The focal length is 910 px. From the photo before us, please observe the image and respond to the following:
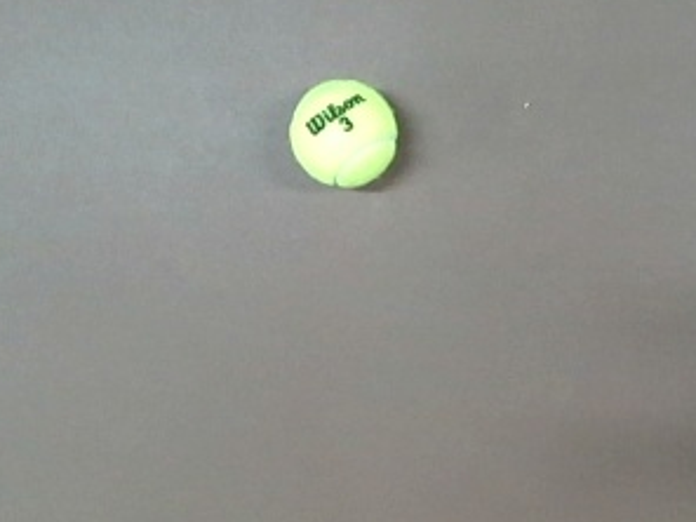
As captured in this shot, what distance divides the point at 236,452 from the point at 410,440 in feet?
0.420

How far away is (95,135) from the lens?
668 millimetres

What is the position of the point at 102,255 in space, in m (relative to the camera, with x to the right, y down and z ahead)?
(-0.172, -0.002, 0.673)

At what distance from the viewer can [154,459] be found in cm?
67.9

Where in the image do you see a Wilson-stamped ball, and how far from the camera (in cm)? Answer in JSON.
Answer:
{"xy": [344, 135], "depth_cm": 58.5}

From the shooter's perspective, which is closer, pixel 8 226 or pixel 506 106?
pixel 506 106

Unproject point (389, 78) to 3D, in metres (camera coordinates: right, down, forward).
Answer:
(0.029, -0.123, 0.636)

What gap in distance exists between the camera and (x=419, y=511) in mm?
654

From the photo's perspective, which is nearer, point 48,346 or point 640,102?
point 640,102

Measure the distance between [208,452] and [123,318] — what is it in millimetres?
114

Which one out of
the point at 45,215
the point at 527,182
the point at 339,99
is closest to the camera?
the point at 339,99

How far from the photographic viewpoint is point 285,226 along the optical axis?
0.653m

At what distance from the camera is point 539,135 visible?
2.049 feet

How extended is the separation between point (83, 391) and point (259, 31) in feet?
0.936

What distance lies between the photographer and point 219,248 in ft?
2.169

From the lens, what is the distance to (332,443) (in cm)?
66.0

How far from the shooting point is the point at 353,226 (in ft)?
2.122

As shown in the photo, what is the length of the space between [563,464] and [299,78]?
328 mm
